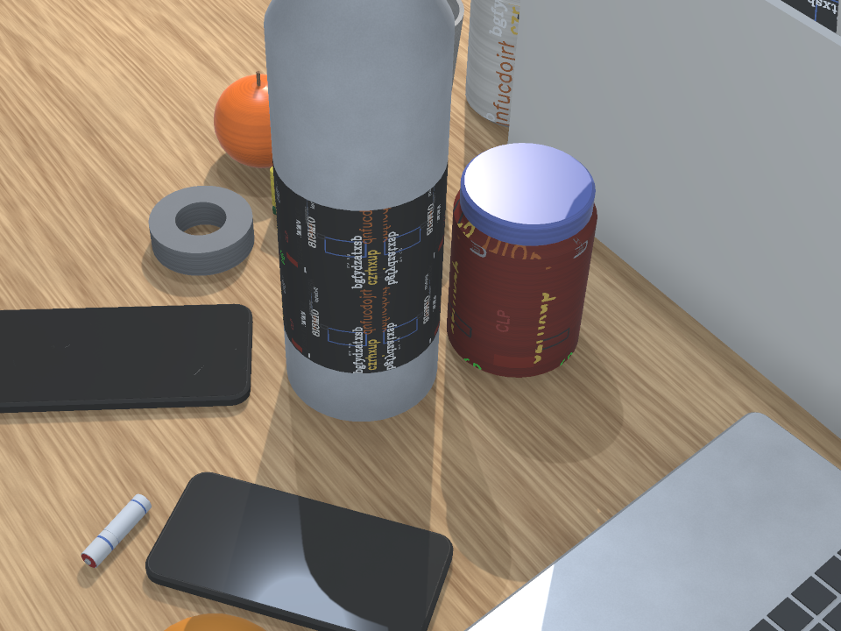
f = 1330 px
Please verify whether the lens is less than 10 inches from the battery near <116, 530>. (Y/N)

N.

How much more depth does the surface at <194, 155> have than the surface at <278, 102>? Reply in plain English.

With the surface at <278, 102> set to zero depth, the surface at <194, 155> sits at 11.6 inches.

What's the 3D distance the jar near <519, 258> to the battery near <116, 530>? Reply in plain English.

The Euclidean distance from the jar near <519, 258> to the battery near <116, 530> measures 9.9 inches.

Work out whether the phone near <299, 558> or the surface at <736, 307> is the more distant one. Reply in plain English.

Given the phone near <299, 558> and the surface at <736, 307>, the farther one from the lens is the surface at <736, 307>.

